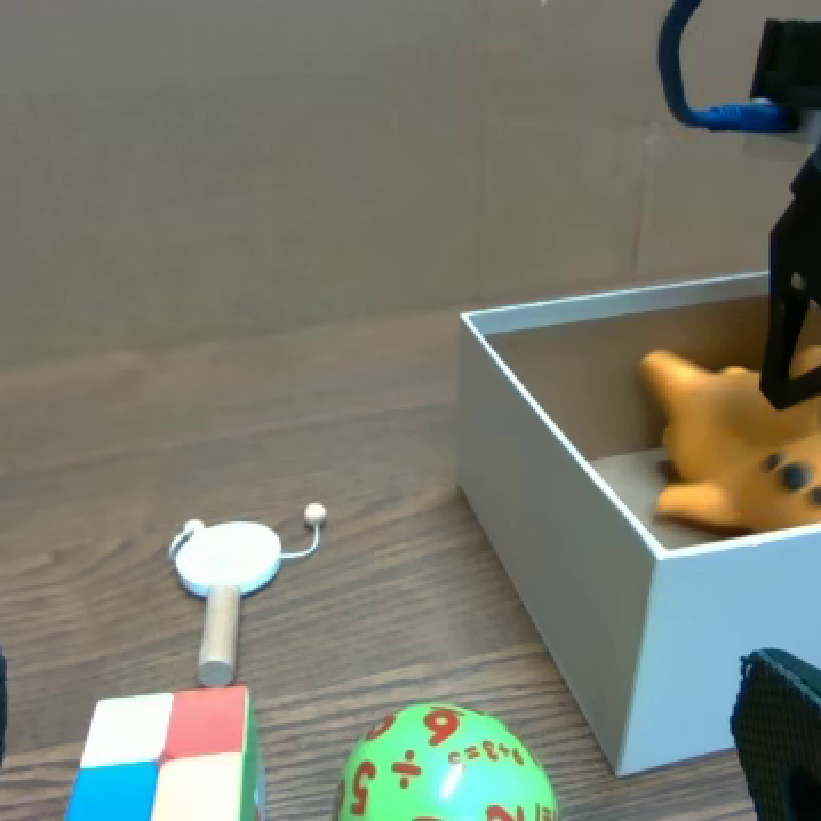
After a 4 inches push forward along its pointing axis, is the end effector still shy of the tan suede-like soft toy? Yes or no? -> yes
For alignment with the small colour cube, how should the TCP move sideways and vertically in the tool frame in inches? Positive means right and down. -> -2.4, +4.7
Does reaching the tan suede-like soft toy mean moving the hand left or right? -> right
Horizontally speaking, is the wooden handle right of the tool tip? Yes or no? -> no
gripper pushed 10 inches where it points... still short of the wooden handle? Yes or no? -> no
